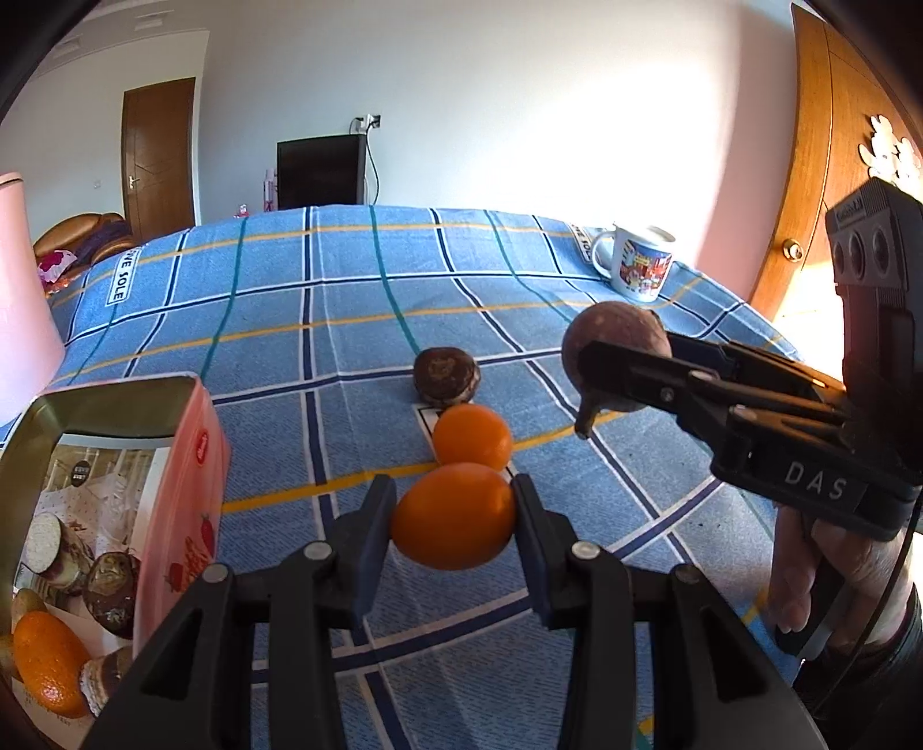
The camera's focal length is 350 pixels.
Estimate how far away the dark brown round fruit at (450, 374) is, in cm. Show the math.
True size ~ 3.8 cm
Opposite edges: (415, 385), (478, 366)
Size in pixels = sqrt((478 - 415)**2 + (385 - 366)**2) = 66 px
Distance from the camera = focal length * true size / size in pixels = 350 * 3.8 / 66 = 20.2 cm
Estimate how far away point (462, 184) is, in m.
1.260
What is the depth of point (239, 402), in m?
0.187
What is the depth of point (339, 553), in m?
0.076
